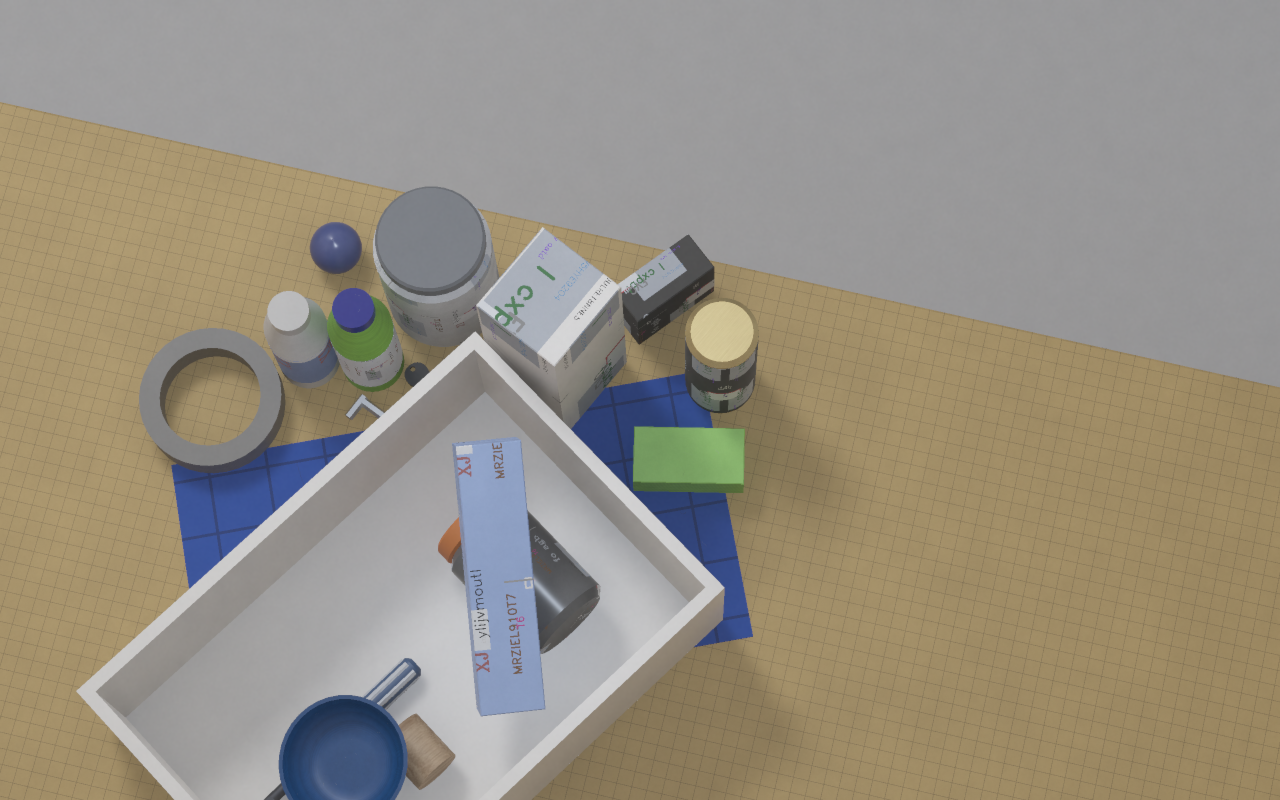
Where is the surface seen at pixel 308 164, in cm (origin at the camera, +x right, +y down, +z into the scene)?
(-35.7, -25.3, 322.7)

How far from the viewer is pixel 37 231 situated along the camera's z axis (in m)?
2.318

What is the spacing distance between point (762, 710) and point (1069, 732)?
22.6 cm

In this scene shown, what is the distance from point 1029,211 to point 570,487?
3.571 feet

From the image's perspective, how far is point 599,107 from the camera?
3239 millimetres

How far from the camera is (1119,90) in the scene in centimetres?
323.4

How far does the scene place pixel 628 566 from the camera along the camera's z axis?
2.238m

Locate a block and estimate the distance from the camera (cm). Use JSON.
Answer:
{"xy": [688, 459], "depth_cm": 223.0}

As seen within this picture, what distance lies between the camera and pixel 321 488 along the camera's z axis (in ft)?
7.018

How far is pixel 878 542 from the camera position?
224.4 cm

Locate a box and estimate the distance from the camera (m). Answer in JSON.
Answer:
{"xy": [666, 288], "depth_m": 2.233}

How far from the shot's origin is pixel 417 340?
228.3 centimetres

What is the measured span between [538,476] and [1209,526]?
19.83 inches

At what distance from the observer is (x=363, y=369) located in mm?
2218

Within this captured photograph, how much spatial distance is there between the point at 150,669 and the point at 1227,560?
79.8 centimetres

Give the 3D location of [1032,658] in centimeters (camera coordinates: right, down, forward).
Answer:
(29.0, 19.1, 221.9)

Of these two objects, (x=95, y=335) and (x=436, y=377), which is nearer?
(x=436, y=377)
